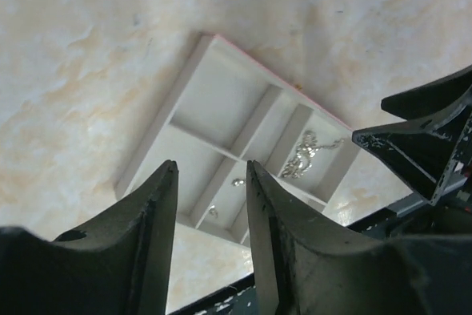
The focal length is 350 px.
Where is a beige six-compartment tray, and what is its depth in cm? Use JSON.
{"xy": [234, 118], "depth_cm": 34.5}
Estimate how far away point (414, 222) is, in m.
0.49
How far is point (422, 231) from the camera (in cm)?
49.2
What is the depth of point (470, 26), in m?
0.43
